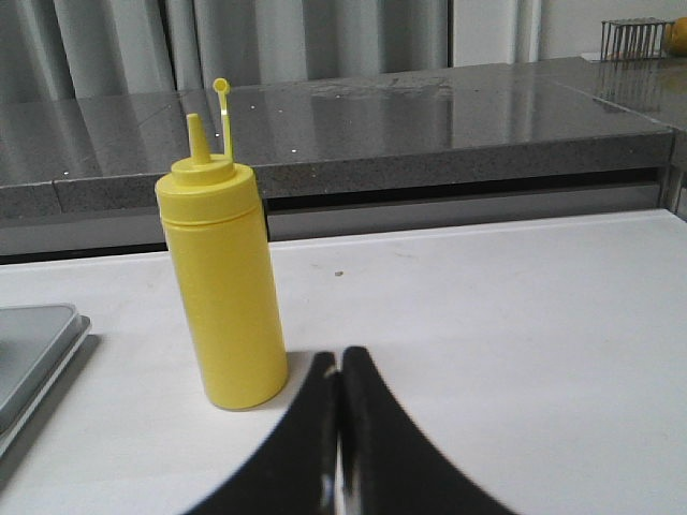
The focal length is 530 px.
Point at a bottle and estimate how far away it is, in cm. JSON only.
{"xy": [208, 199], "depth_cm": 31.0}
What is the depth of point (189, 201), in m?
0.308
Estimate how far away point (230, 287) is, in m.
0.338
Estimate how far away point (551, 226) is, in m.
0.592
